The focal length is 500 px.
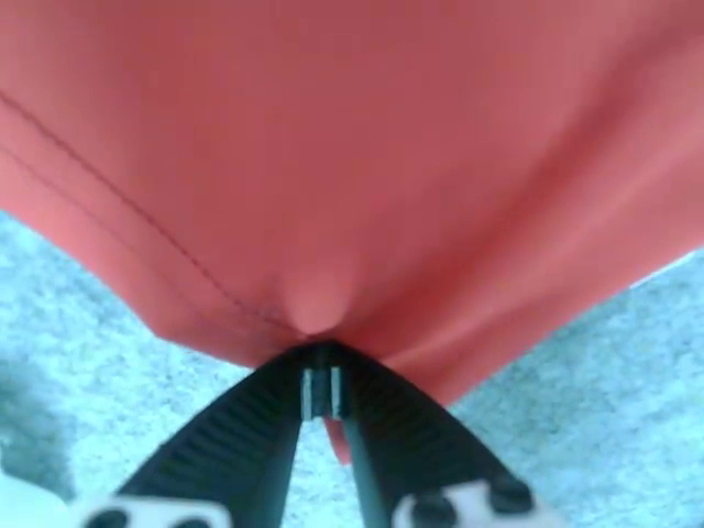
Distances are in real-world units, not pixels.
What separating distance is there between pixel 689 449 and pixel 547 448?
5.6cm

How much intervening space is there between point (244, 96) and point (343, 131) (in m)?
0.02

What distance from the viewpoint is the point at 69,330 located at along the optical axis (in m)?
0.10

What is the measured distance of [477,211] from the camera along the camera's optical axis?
0.11 metres

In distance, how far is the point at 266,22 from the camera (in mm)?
81

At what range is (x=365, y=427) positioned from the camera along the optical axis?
96 mm

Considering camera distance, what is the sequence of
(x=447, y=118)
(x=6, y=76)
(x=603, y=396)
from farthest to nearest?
(x=603, y=396) → (x=447, y=118) → (x=6, y=76)

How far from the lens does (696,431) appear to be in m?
0.16

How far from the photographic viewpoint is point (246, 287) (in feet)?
0.36

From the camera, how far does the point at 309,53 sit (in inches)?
3.37

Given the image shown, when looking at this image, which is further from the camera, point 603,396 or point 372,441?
point 603,396

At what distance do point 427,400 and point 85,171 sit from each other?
79 millimetres

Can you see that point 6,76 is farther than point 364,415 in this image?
No

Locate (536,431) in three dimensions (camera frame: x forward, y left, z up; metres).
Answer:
(0.146, -0.055, -0.049)

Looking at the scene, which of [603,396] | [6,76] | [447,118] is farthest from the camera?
[603,396]

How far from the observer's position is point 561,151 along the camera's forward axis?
0.11 m

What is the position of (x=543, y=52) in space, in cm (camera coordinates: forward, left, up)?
(9.3, -3.6, 4.0)

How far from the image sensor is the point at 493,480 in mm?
82

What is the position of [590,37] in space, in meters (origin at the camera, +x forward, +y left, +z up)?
(0.093, -0.045, 0.042)

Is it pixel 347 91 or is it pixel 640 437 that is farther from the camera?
pixel 640 437

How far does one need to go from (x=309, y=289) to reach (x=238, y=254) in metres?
0.02

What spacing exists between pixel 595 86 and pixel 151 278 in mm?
98

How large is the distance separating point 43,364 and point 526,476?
0.15 metres
